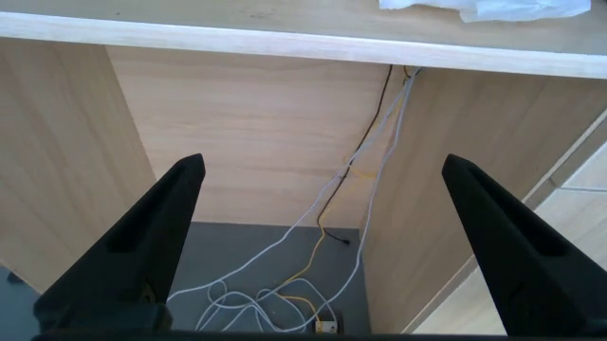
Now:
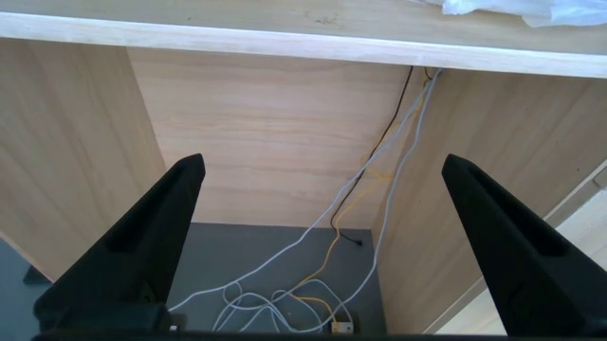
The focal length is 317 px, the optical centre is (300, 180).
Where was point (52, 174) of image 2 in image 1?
[23, 171]
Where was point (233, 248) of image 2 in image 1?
[219, 247]
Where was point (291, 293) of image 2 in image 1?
[276, 292]
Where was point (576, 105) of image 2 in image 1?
[535, 103]
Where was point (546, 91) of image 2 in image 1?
[510, 89]
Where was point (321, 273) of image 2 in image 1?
[307, 272]
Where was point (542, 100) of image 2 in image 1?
[506, 98]
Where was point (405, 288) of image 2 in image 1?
[387, 287]
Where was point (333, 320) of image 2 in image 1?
[316, 319]
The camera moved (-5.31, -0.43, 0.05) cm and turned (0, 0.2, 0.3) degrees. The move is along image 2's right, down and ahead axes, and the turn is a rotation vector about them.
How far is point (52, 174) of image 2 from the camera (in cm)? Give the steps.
Match in image 1: (23, 171)
Lens distortion: small
Without the rotation = (23, 171) rotated by (0, -0.2, -0.3) degrees = (21, 172)
Disparity in x = 21 - 52 = -31 px
Pixels from centre = 21 - 300 = -279 px
Depth = (focal length × move right - pixels from centre × move ahead) / disparity = (317 × (-5.31) - (-279) × 0.05) / (-31) = (-1683.27 - (-13.95)) / (-31) = -1669.32 / (-31) = 53.8 cm
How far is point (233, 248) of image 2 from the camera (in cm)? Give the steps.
Match in image 1: (219, 247)
Lens distortion: small
Without the rotation = (219, 247) rotated by (0, -0.2, -0.3) degrees = (218, 247)
Disparity in x = 218 - 233 = -15 px
Pixels from centre = 218 - 300 = -82 px
Depth = (focal length × move right - pixels from centre × move ahead) / disparity = (317 × (-5.31) - (-82) × 0.05) / (-15) = (-1683.27 - (-4.1)) / (-15) = -1679.17 / (-15) = 111.9 cm
